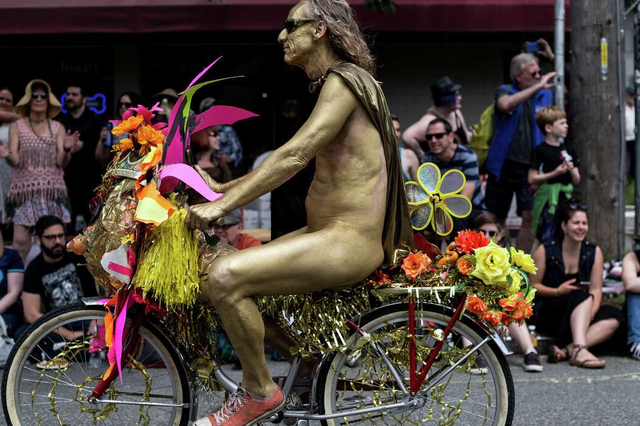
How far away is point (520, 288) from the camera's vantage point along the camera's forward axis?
3891 millimetres

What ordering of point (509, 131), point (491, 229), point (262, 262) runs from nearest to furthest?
1. point (262, 262)
2. point (491, 229)
3. point (509, 131)

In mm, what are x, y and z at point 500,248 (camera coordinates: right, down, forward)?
(759, 149, 3689)

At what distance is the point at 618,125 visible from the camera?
7.89 metres

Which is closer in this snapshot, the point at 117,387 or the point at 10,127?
the point at 117,387

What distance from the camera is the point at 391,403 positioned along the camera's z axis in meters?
3.82

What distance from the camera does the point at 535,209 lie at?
24.8 ft

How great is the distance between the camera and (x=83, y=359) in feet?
12.7

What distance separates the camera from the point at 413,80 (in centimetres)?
1156

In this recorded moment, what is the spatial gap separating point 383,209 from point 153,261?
0.98 meters

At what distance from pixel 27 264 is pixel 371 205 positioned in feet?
14.1

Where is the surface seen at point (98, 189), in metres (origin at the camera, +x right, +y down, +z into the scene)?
(-0.95, -0.10, 3.78)

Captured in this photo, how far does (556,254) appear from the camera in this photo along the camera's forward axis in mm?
6859

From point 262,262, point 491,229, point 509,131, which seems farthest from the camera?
point 509,131

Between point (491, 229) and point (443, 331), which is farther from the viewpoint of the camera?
point (491, 229)

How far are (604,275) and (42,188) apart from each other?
503 centimetres

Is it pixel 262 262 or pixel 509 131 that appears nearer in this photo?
pixel 262 262

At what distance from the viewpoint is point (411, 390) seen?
3760 millimetres

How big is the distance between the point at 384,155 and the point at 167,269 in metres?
1.01

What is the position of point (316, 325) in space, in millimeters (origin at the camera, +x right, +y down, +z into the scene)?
(-17, 480, 3745)

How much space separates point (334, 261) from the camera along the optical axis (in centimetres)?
357

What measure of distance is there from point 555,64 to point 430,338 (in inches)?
191

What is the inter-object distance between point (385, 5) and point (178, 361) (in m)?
6.37
